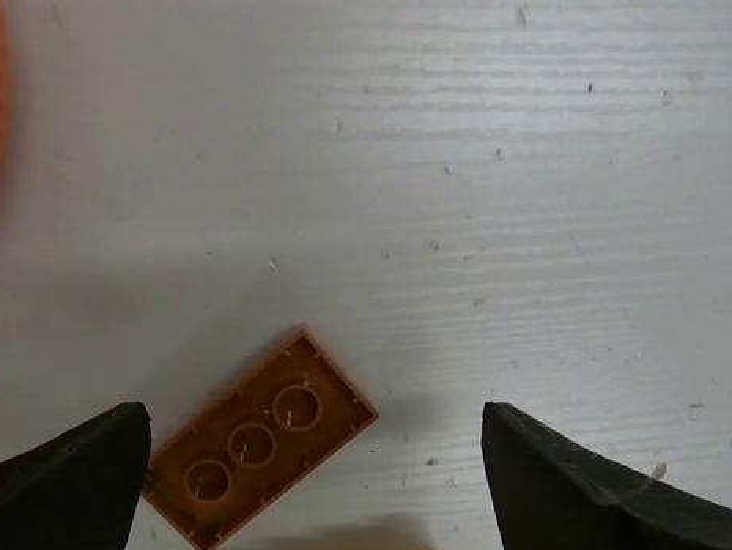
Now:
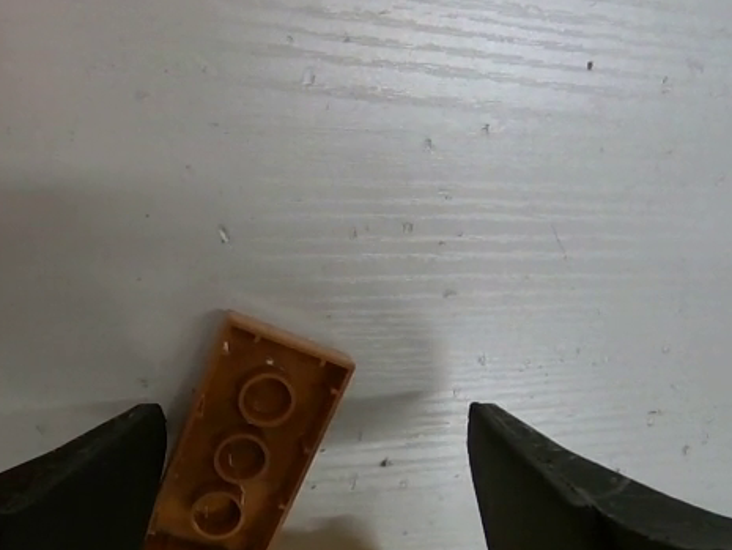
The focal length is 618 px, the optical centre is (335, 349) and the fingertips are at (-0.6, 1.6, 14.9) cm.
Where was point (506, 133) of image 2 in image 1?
[517, 155]
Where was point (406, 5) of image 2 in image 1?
[416, 56]
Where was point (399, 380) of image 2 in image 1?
[437, 384]
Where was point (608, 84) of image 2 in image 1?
[609, 102]
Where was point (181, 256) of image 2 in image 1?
[238, 285]
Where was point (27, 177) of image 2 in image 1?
[113, 229]
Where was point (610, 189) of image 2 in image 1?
[622, 197]
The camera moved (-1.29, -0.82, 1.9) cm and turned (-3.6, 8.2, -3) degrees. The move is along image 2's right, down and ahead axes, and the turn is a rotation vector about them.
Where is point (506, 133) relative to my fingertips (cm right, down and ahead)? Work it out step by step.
Same point in image 1: (517, 155)
Lens distortion: small
With the camera's turn undone = (517, 155) rotated by (3.6, -8.2, 3) degrees = (438, 126)
Shift in x = 438 − 506 = -68 px
Pixels from centre = 438 − 335 = 103 px
Depth = (focal length × move right − pixels from centre × move ahead) / shift = (618 × (-1.29) − 103 × 1.9) / (-68) = (-797.22 − 195.7) / (-68) = -992.92 / (-68) = 14.6 cm
Right of the camera = (x − centre x) × depth / focal length = (506 − 335) × 14.6 / 618 = 4.0 cm
Down from the camera = (y − centre y) × depth / focal length = (133 − 349) × 14.6 / 618 = -5.1 cm
From the fingertips = (right, down, depth) − fingertips = (4.0, -5.1, 14.6) − (-0.6, 1.6, 14.9) = (4.6, -6.7, -0.3) cm
Between the fingers? no
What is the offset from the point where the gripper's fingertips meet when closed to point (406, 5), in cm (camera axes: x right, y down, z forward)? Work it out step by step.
Same point in image 1: (416, 56)
Lens distortion: small
With the camera's turn undone = (416, 56) rotated by (3.6, -8.2, 3) degrees = (345, 13)
Shift in x = 345 − 406 = -61 px
Pixels from centre = 345 − 335 = 10 px
Depth = (focal length × move right − pixels from centre × move ahead) / shift = (618 × (-1.29) − 10 × 1.9) / (-61) = (-797.22 − 19) / (-61) = -816.22 / (-61) = 13.4 cm
Right of the camera = (x − centre x) × depth / focal length = (406 − 335) × 13.4 / 618 = 1.5 cm
Down from the camera = (y − centre y) × depth / focal length = (5 − 349) × 13.4 / 618 = -7.5 cm
From the fingertips = (right, down, depth) − fingertips = (1.5, -7.5, 13.4) − (-0.6, 1.6, 14.9) = (2.1, -9.1, -1.5) cm
Between the fingers? no
